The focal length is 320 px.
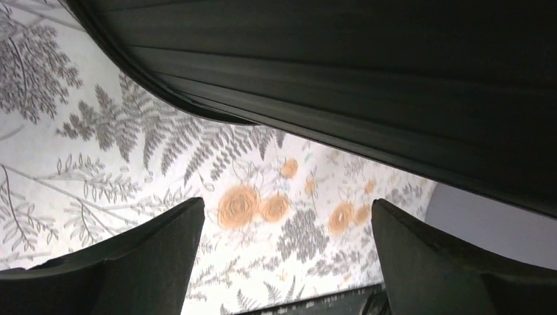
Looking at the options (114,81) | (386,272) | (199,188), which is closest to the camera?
(386,272)

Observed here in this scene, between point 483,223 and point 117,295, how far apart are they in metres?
0.527

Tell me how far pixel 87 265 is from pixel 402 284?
0.095 metres

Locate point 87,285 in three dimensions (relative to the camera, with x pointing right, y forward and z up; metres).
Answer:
(-0.040, 0.067, -0.027)

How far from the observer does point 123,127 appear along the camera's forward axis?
0.633 ft

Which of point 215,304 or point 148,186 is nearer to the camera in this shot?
point 148,186

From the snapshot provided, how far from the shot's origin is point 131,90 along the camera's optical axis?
0.620 feet

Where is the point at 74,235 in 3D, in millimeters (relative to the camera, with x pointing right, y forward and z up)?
(-125, 197, -48)

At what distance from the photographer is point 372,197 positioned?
1.283 feet

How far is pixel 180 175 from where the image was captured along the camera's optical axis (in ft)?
0.741

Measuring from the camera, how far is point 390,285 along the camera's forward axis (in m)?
0.120

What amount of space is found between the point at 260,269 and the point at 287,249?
0.113ft

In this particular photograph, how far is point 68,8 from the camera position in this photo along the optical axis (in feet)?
0.526

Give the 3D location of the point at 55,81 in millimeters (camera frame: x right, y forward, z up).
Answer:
(-114, 167, 39)

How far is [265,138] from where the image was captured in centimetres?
26.0

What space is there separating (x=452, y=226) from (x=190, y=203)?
1.618ft

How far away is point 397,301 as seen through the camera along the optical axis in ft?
0.364

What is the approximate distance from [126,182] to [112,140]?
0.029m

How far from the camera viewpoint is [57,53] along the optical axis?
0.537 ft

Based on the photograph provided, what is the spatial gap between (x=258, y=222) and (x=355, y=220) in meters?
0.150

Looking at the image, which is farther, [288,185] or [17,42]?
[288,185]

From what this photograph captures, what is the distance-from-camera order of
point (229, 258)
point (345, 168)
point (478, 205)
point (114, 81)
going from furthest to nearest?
1. point (478, 205)
2. point (345, 168)
3. point (229, 258)
4. point (114, 81)

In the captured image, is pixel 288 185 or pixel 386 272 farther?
pixel 288 185
